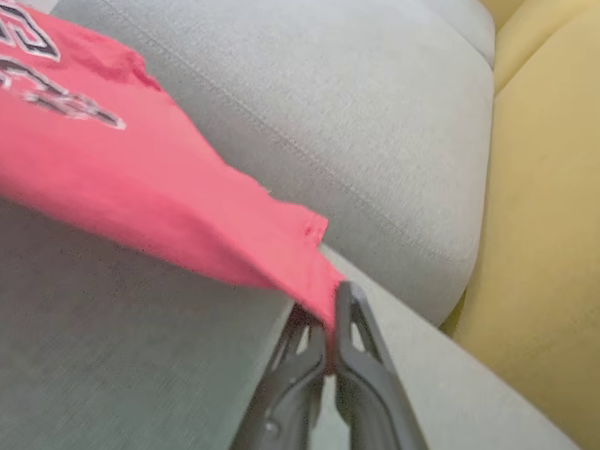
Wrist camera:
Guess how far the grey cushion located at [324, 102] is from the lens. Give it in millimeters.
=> 494 mm
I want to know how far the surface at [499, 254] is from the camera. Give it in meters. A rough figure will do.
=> 0.55 m
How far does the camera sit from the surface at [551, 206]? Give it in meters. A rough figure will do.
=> 0.52 m
